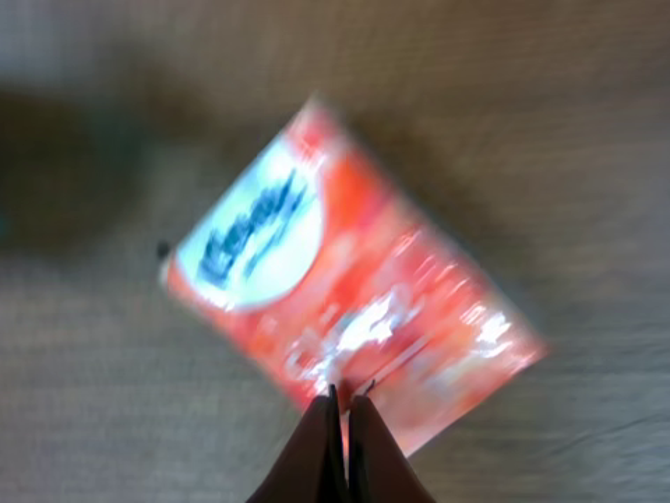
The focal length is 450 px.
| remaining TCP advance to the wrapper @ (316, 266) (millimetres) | 13 |
